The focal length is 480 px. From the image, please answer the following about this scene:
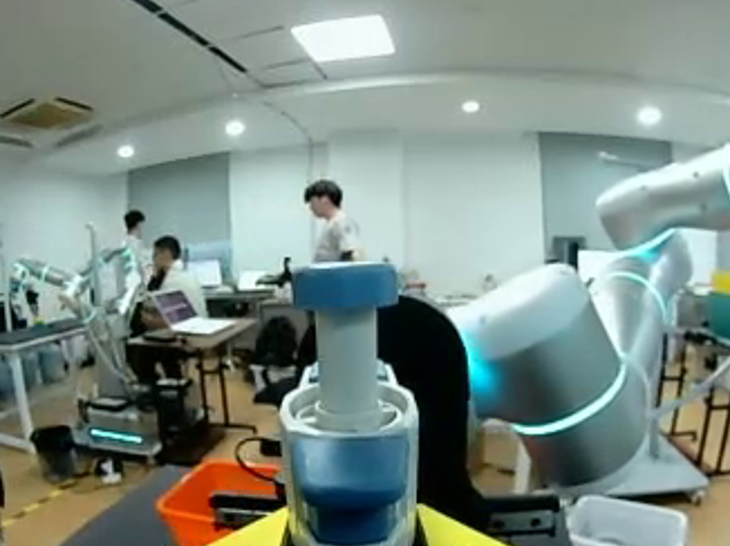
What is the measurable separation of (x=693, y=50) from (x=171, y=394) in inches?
166.74

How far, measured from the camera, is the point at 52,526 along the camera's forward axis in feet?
5.256

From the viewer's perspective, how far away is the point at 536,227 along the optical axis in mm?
5135

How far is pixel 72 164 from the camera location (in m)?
4.974

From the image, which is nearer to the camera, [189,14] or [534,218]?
[189,14]

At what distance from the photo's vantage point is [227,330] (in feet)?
8.459

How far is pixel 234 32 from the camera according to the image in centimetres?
274.7

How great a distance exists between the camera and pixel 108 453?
7.873 feet

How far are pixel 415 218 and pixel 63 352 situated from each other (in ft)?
13.890

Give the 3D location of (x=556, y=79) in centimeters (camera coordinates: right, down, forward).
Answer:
(153.8, -160.5, 341.9)

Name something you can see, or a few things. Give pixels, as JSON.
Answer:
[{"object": "pipette", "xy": [348, 448]}]

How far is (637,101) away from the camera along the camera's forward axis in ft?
11.991

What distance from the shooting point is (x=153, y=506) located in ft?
2.033

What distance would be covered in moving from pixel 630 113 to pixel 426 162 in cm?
232.7

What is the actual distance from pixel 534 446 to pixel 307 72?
3.782 metres

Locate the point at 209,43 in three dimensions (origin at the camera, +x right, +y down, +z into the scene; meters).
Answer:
(-1.022, -1.585, 2.839)

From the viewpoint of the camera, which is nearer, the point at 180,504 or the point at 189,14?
the point at 180,504
